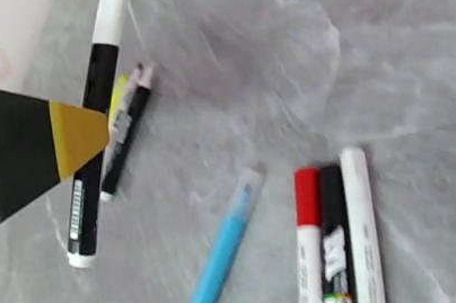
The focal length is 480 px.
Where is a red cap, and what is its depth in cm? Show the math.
Position in the image: (309, 175)
Edges: (306, 168), (308, 224)
Size in pixels = sqrt((308 - 306)**2 + (224 - 168)**2) = 56 px
Physical size ~ 3.6 cm
Distance from the camera = focal length * physical size / size in pixels = 480 * 3.6 / 56 = 30.9 cm
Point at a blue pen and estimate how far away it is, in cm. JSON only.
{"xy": [230, 234], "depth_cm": 32.8}
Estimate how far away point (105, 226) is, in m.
0.437
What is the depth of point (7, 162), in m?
0.181
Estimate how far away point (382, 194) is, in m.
0.275
